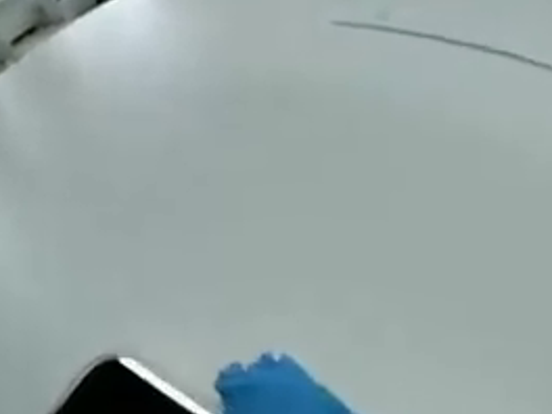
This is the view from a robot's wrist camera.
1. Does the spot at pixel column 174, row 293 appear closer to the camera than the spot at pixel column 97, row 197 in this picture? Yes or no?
Yes.
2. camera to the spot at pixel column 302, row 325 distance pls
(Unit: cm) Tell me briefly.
16.3 centimetres or so.
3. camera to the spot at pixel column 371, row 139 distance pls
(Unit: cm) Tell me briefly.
Roughly 23.8 centimetres from the viewpoint.
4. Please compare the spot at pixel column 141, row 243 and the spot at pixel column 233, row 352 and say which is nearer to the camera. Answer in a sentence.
It looks like the spot at pixel column 233, row 352 is nearer.
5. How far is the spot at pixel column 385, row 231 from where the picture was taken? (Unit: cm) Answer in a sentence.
It's 18.9 centimetres away.
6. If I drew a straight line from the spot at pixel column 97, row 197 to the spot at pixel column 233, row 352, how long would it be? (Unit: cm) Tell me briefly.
Just about 14.1 centimetres.
